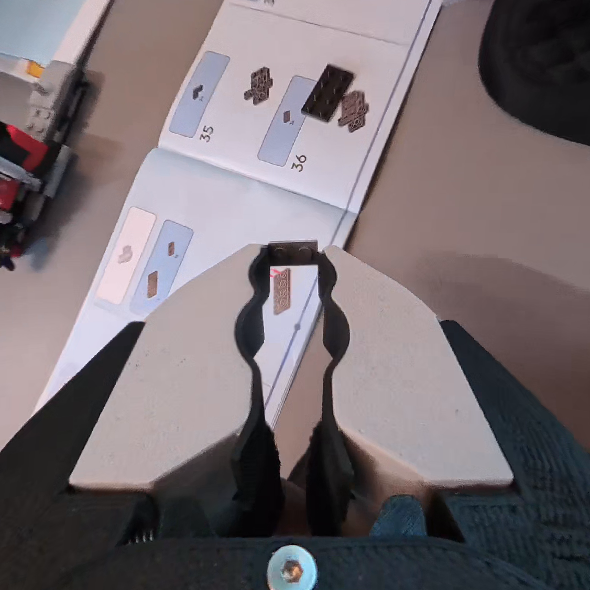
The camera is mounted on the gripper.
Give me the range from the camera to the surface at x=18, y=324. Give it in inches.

Looks like 9.8 in.

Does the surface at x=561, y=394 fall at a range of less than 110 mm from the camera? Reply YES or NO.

NO

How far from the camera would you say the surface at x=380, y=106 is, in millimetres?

It's 227 mm away.

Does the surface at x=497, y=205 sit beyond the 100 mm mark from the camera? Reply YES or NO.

YES

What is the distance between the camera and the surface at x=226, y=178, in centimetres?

23.6 cm.

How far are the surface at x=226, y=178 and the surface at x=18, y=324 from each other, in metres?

approx 0.148 m

